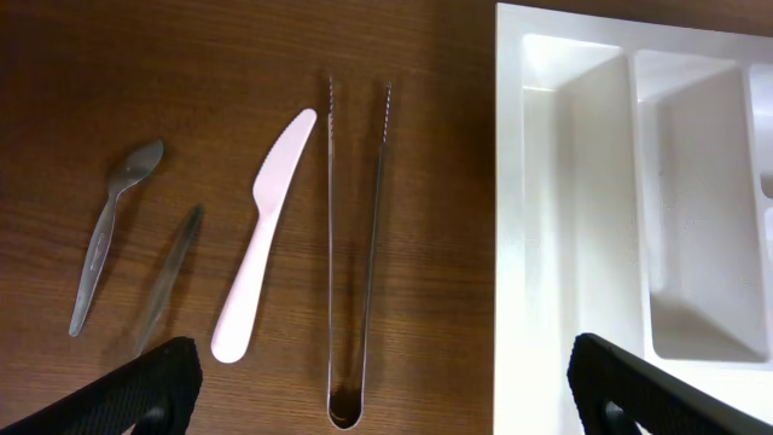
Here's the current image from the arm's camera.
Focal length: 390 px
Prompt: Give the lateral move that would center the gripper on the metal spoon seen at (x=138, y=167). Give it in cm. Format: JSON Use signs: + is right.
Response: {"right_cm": -16.3}

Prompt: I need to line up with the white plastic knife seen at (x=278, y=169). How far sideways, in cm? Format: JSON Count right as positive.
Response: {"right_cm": -7.3}

